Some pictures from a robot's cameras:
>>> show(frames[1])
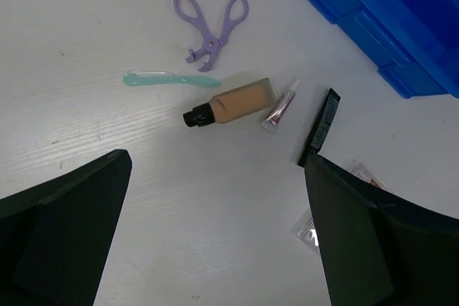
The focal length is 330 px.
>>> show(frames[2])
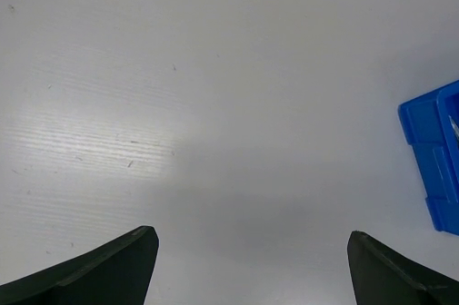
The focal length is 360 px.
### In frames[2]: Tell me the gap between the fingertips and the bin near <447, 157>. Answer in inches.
Around 13.5 inches to the bin near <447, 157>.

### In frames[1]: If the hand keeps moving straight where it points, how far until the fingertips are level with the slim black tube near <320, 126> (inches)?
6.1 inches from the fingertips.

